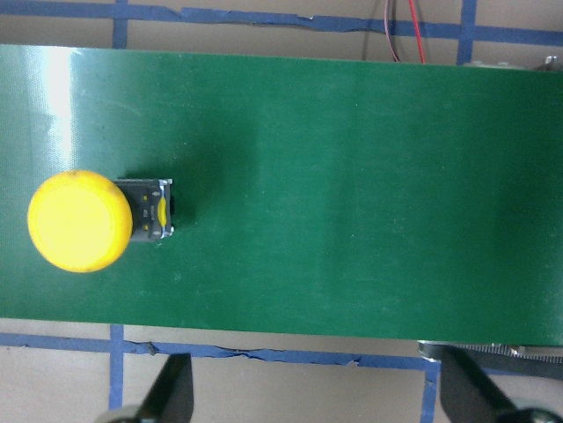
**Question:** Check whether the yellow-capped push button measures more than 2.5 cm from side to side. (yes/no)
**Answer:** Yes.

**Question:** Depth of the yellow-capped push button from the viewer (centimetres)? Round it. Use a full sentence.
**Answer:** The estimated depth of the yellow-capped push button from the camera is 15 cm.

